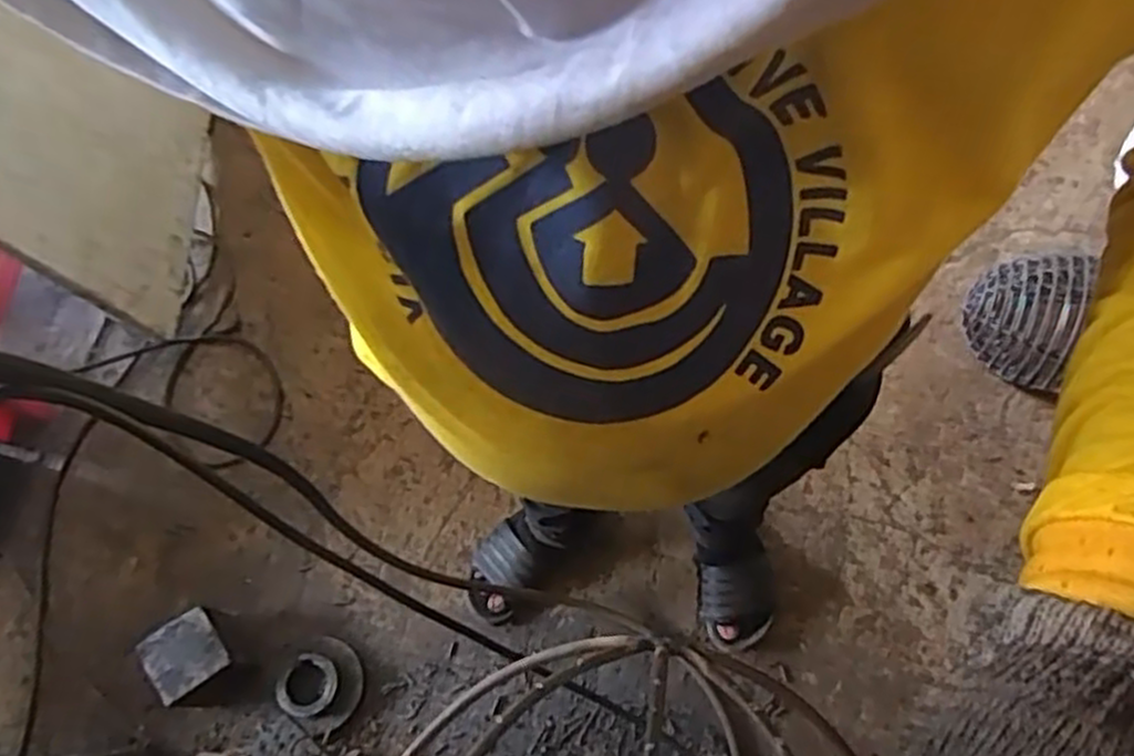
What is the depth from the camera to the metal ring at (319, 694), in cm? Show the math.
Edges: (353, 647), (294, 722)
Physical size parallel to the image plane ≈ 13.6 cm
Size in pixels = sqrt((353 - 294)^2 + (722 - 647)^2) = 95 px
Focal length ≈ 830 px
Distance = focal length * physical size / size in pixels = 830 * 13.6 / 95 = 118.8 cm
